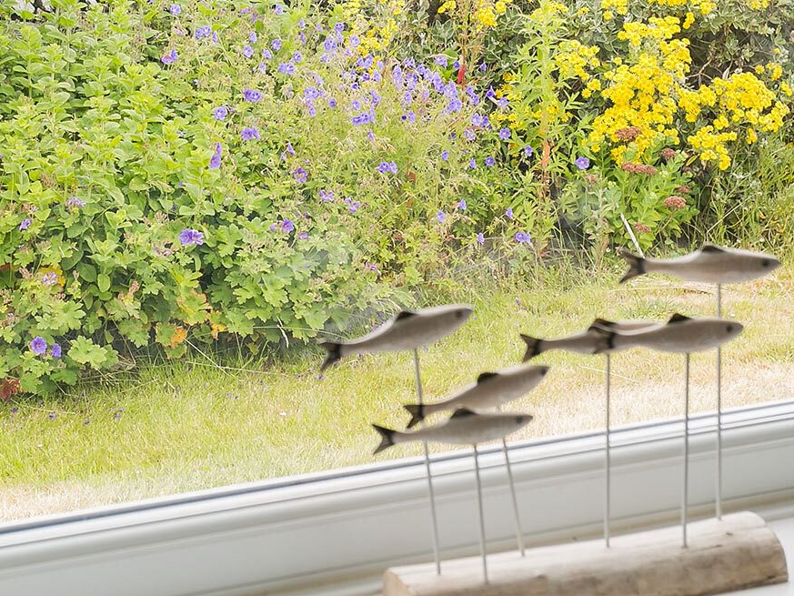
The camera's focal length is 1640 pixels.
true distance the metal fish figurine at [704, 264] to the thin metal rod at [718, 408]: 0.114 m
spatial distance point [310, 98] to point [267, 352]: 0.180 m
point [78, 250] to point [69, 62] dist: 0.128 m
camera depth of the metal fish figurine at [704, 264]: 1.064 m
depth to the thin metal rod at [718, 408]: 1.112 m
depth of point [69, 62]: 1.115 m
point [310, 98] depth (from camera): 1.155 m
